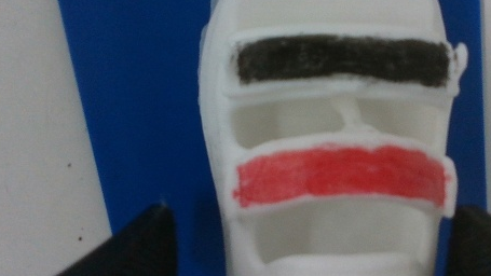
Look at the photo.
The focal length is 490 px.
how to center the jaws on the shoe? left or right, up or down, how much
Answer in centimeters.
0.3 to the right and 4.7 up
From where this photo was taken, how far away is the shoe? Answer in centimeters.
9.5
